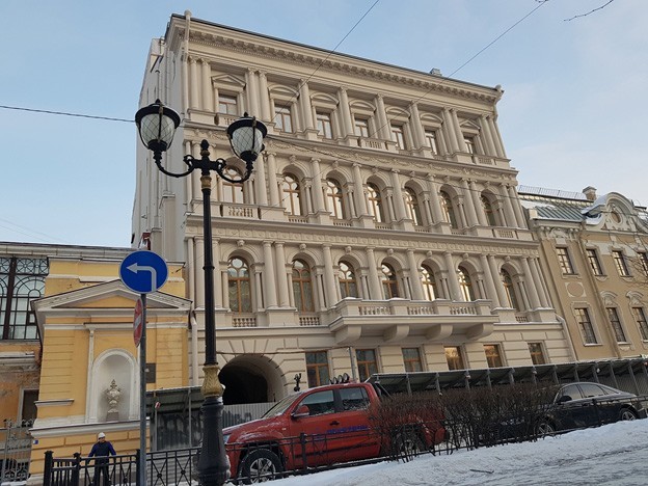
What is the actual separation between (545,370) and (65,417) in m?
19.4

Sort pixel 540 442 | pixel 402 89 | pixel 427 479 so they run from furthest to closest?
pixel 402 89, pixel 540 442, pixel 427 479

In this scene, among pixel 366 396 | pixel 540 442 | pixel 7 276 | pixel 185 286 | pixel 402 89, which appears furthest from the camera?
pixel 402 89

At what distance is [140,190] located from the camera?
35219mm

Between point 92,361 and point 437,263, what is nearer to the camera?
point 92,361

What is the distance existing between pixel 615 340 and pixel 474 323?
10497 mm

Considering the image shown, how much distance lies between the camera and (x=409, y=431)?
10.2 metres

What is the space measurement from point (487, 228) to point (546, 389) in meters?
19.5

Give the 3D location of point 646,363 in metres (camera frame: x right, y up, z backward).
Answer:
(16.28, -6.11, -25.91)

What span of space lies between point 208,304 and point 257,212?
16.9m

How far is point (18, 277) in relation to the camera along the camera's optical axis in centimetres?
2534

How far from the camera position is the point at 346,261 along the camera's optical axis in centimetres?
2589

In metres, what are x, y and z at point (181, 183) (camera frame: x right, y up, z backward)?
(-6.93, 2.90, -24.89)

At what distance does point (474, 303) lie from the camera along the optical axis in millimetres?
25469

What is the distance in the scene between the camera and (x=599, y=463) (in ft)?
25.4

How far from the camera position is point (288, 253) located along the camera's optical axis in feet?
79.9

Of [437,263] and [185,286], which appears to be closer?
[185,286]

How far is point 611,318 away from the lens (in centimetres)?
3039

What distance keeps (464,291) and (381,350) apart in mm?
7052

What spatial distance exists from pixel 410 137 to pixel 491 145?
236 inches

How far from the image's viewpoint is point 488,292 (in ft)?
92.0

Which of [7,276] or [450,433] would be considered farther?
[7,276]

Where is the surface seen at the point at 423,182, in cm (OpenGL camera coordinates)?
(574, 352, -2972)
